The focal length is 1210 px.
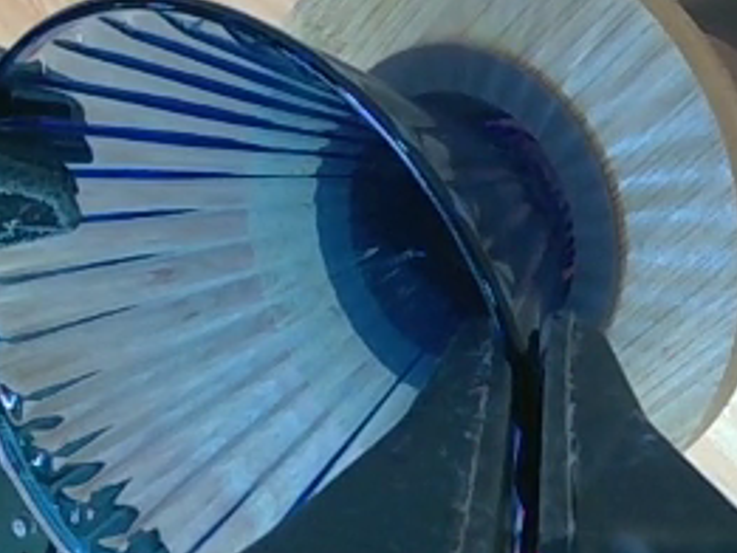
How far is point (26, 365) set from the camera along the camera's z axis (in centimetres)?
18.6

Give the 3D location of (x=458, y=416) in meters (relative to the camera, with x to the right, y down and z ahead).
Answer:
(0.008, 0.012, 0.105)

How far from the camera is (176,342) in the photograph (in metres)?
0.195

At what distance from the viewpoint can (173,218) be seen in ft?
0.620

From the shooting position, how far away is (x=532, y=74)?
0.182 metres

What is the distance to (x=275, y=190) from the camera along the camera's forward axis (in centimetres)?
19.4

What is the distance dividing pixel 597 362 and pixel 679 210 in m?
0.059

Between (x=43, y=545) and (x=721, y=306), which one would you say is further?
(x=43, y=545)

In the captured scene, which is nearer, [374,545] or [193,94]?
[374,545]

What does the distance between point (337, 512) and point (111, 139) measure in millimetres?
102

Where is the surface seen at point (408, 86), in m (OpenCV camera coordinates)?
(0.007, -0.031, 0.196)

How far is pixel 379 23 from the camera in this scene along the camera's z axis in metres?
0.198

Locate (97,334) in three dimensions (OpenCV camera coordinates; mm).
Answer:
(-40, 8, 190)

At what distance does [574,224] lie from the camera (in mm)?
181

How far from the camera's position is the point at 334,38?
205 mm

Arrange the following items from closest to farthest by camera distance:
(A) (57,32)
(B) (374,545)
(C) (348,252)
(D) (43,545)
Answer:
(B) (374,545) < (A) (57,32) < (C) (348,252) < (D) (43,545)

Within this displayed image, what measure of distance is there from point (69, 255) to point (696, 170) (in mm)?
92

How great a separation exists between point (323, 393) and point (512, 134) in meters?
0.054

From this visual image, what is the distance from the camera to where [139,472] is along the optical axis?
0.627 ft

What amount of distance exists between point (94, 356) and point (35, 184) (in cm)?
3.3

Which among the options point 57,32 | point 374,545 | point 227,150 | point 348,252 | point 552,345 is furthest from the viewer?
point 348,252

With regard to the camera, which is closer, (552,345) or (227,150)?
(552,345)
